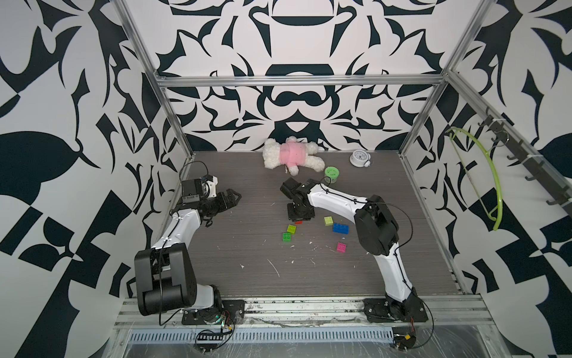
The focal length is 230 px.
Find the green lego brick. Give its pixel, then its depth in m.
(287, 236), 0.909 m
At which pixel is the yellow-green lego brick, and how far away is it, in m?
(328, 220), 0.956 m
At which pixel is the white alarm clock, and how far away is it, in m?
(360, 157), 1.163 m
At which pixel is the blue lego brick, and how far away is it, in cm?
(345, 230), 92.8 cm
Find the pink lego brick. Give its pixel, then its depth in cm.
(342, 247), 88.0 cm
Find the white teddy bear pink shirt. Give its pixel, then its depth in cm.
(292, 153), 109.9 cm
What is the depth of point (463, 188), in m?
0.874
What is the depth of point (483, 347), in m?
0.709
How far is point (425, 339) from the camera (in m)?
0.703
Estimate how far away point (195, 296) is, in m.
0.474
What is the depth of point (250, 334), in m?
0.718
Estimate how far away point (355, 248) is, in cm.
89.9
